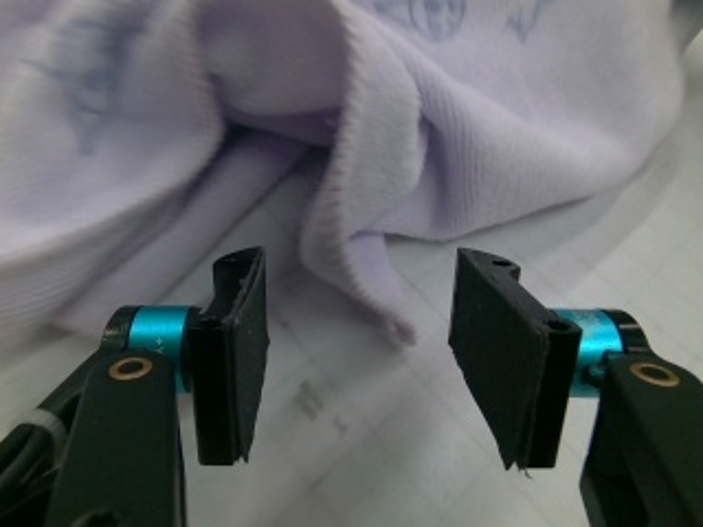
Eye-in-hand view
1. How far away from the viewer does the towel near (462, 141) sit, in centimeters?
12.8 cm
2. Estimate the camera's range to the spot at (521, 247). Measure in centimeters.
16.5 cm
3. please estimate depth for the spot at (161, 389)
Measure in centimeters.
6.4 cm
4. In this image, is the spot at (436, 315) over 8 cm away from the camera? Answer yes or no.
yes
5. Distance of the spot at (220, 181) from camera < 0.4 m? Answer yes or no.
yes
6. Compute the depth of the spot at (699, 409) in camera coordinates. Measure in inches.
2.5 in
